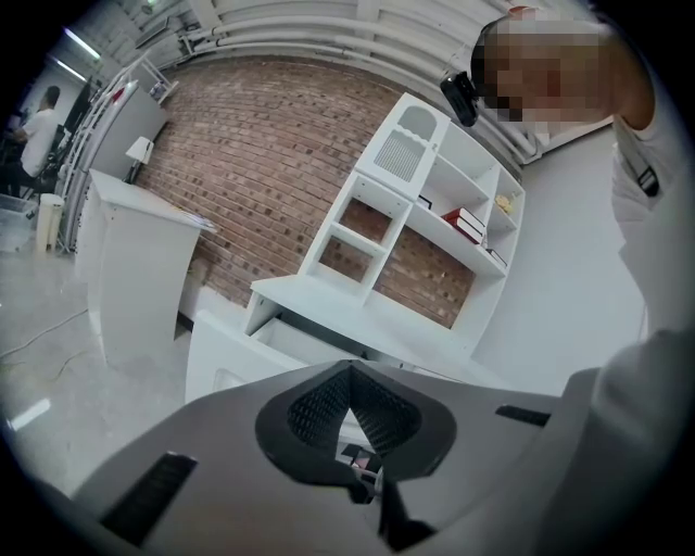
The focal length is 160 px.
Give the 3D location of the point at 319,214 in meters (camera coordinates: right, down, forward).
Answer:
(-0.173, -0.390, 0.933)

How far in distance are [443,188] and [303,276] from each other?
96.0 cm

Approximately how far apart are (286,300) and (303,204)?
806 mm

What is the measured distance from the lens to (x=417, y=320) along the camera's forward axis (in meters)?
0.923

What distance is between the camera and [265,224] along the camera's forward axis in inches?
35.90

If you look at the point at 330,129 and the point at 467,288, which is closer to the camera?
the point at 330,129

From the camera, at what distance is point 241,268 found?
3.026 feet

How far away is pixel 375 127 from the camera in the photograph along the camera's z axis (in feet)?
2.956

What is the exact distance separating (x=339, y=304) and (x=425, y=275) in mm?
724

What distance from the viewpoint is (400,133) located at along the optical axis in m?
0.612

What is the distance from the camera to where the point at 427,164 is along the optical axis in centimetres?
63.0

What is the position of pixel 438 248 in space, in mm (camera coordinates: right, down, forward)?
(594, -210, 1004)

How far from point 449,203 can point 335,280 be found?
0.877 meters

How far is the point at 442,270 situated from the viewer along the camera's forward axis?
40.17 inches

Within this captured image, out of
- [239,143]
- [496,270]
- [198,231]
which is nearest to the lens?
[198,231]

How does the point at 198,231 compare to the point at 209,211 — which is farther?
the point at 209,211

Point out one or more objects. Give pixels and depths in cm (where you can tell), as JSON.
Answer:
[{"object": "brick wall", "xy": [261, 141], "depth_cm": 85.3}, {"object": "drawer", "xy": [234, 354]}]

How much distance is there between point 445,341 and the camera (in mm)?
869
